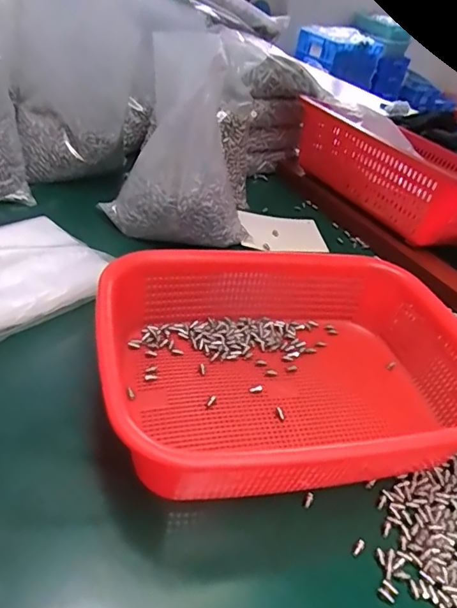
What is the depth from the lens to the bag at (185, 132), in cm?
48.8
